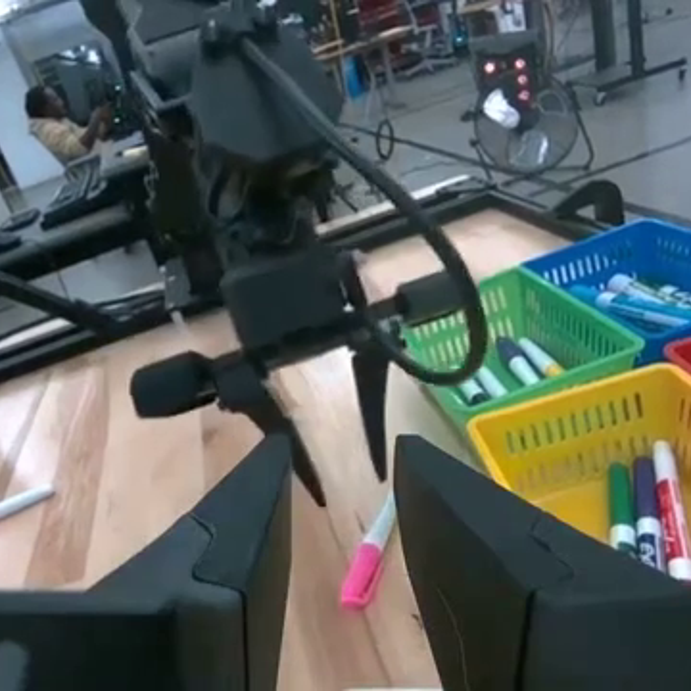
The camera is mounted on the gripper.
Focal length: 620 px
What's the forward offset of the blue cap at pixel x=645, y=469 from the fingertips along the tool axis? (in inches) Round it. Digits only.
7

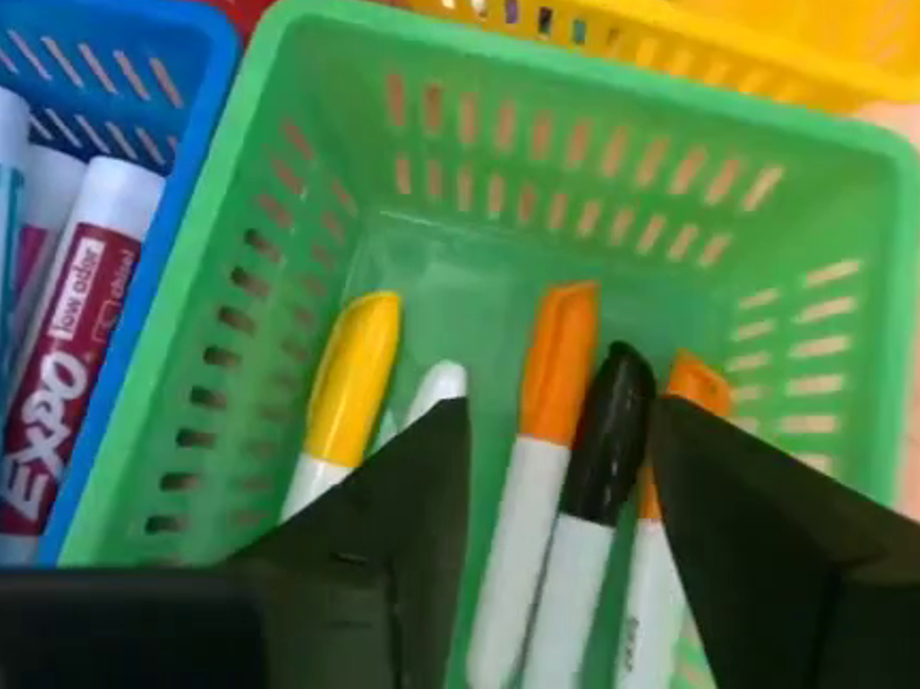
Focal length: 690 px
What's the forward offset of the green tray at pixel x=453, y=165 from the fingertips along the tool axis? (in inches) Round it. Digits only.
2

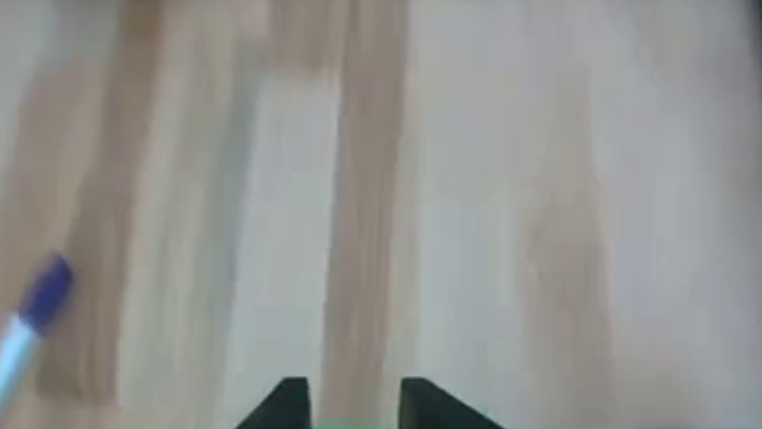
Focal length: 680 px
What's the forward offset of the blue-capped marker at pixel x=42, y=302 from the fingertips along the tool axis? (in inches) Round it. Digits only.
8

